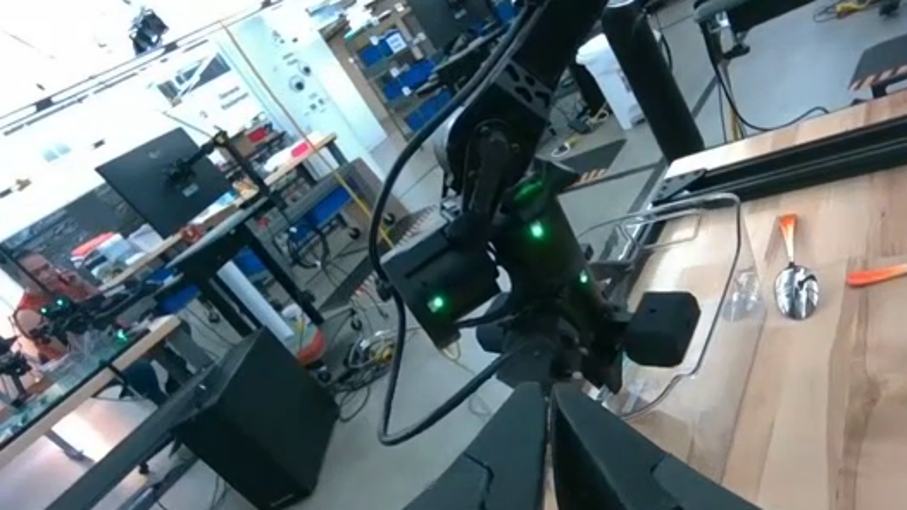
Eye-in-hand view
Operator: How much farther forward along the gripper's pointing direction is the spoon located at <795, 283> than the fingertips? Use a full sentence.
Robot: Counting only the direction the gripper points, the spoon located at <795, 283> is ahead of the jaw tips by 36.4 cm.
Operator: How far do I need to slide sideways to line up with the spoon located at <795, 283>? Use a full sentence.
Robot: The horizontal offset in the image from the tool tip to the spoon located at <795, 283> is 24.8 cm to the right.
